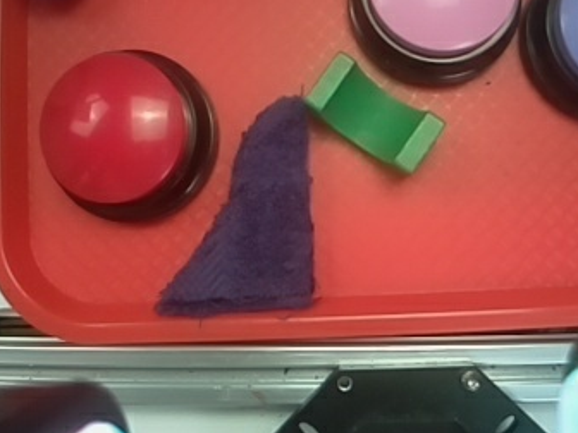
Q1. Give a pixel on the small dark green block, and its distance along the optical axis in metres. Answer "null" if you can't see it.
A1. (374,114), 0.28 m

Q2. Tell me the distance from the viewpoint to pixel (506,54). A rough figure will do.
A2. 0.28 m

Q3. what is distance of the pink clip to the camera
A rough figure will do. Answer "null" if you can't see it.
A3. null

